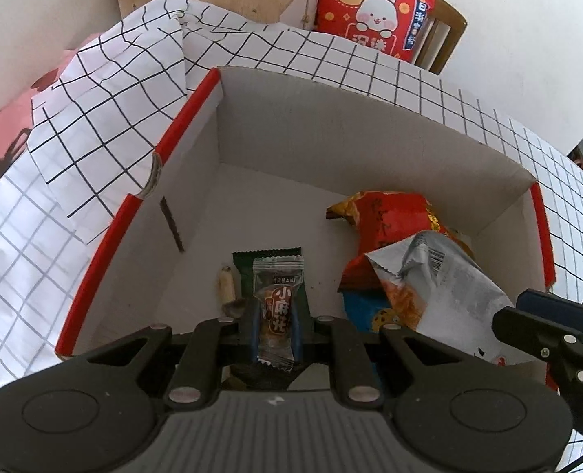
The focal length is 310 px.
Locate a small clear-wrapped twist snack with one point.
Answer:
(278, 311)

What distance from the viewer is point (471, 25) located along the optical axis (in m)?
0.732

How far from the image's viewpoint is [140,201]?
0.142 meters

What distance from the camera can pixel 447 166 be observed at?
0.738 ft

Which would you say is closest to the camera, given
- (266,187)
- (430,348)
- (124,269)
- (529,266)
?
(430,348)

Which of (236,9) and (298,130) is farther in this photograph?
(236,9)

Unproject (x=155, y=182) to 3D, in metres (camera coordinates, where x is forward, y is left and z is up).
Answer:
(0.154, 0.075, 0.030)

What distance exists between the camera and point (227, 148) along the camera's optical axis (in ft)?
0.863

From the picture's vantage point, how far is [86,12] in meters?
0.349

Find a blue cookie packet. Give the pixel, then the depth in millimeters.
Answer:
[364, 311], 209 millimeters

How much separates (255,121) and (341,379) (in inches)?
8.43

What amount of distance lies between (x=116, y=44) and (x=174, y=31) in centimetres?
9.2

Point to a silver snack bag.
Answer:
(453,283)

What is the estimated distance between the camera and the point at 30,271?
0.200 meters

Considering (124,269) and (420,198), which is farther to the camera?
(420,198)

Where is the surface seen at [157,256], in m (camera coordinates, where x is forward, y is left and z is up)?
(0.188, 0.088, -0.014)

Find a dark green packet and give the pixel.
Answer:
(246,270)

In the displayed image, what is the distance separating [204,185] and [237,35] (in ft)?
0.937

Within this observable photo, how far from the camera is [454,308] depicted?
6.27 inches

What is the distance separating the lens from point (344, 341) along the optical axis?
0.088 m

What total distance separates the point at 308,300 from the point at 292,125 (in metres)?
0.139
